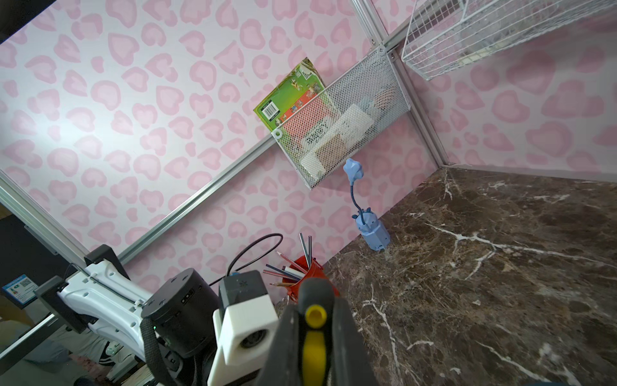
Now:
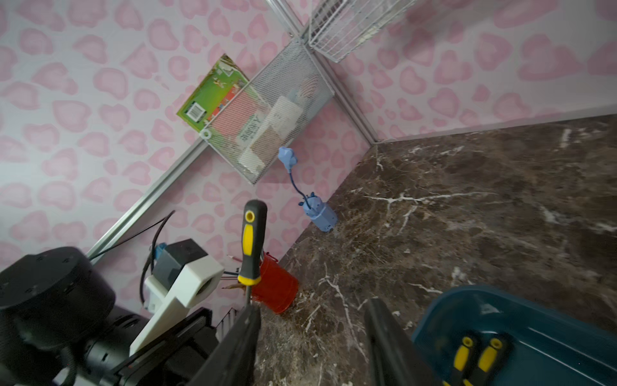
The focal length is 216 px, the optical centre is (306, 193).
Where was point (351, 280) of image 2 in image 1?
[401, 313]
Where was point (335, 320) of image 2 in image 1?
[379, 351]
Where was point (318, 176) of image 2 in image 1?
[374, 190]
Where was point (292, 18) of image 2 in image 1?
[378, 25]
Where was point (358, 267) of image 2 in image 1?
[411, 301]
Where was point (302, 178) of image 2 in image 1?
[357, 188]
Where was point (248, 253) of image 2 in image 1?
moved
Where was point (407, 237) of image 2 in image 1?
[478, 286]
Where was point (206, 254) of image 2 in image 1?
moved
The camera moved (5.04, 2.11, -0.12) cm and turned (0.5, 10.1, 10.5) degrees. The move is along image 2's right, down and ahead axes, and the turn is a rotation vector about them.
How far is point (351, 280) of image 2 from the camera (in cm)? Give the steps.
Match in image 1: (401, 313)
Lens distortion: small, but non-square pixels can throw off triangulation
Estimated depth ≈ 43.1 cm
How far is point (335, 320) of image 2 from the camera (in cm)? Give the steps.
Match in image 1: (379, 351)
Lens distortion: small, but non-square pixels can throw off triangulation
Estimated depth ≈ 39.5 cm
